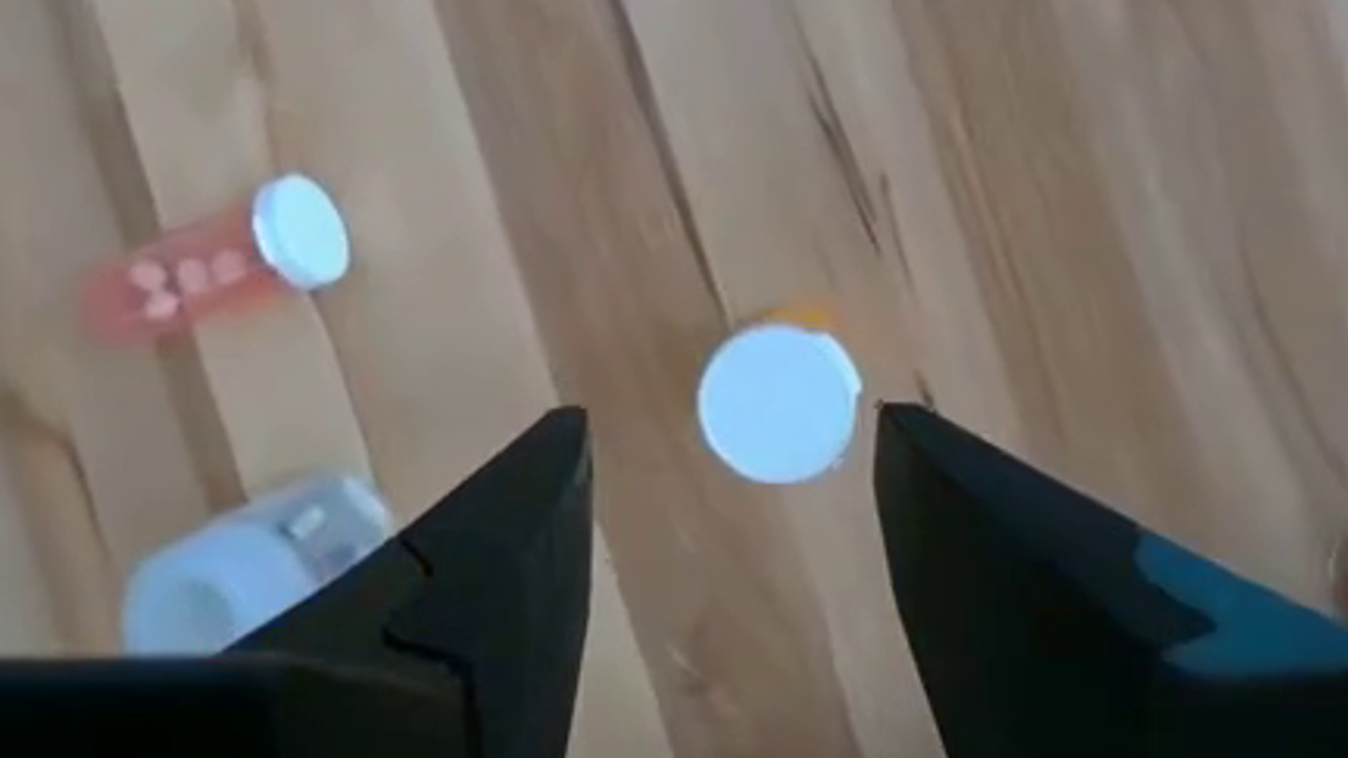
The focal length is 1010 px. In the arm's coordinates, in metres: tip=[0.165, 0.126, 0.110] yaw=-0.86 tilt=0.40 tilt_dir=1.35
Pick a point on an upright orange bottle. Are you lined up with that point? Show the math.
Upright orange bottle: pixel (781, 403)
Going straight down, the gripper lands at: (804, 369)
Error right in the picture ≈ -0.004 m
Error up in the picture ≈ -0.006 m
Picture right, in the arm's axes = (cos(yaw), sin(yaw)) = (cos(-0.86), sin(-0.86)) = (0.652, -0.758)
Picture up, in the arm's axes = (-sin(yaw), cos(yaw)) = (0.758, 0.652)
Move = error right · picture right + error up · picture up = -0.004 · (0.652, -0.758) + (-0.006) · (0.758, 0.652) = (-0.007, -0.001) m
New position = tip + move = (0.165, 0.126) + (-0.007, -0.001) = (0.158, 0.125) m
Length of the move = √((-0.007)² + (-0.001)²) = 0.007 m
Lined up (within 0.02 m)? 0.007 < 0.02, so yes
